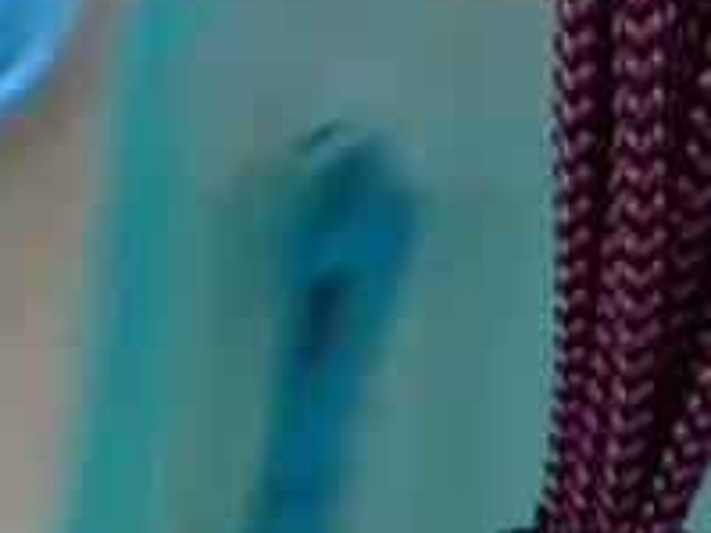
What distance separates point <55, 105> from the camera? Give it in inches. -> Maybe 11.5 in.
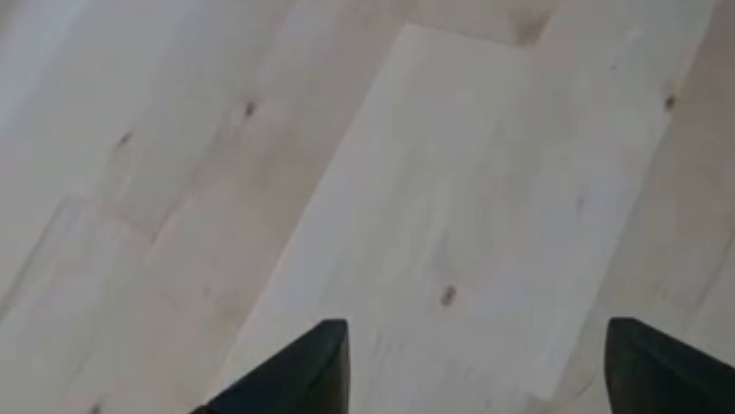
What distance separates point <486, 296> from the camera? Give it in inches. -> Maybe 7.6 in.
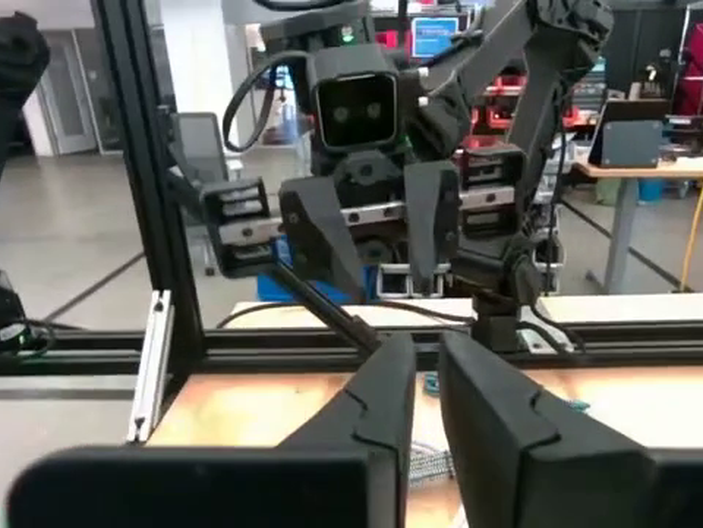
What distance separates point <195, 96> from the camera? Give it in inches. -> Maybe 160.5 in.
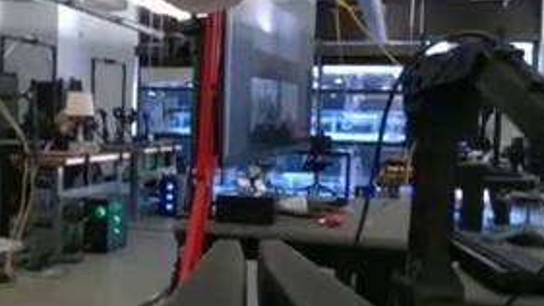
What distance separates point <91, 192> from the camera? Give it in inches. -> Maybe 196.3 in.
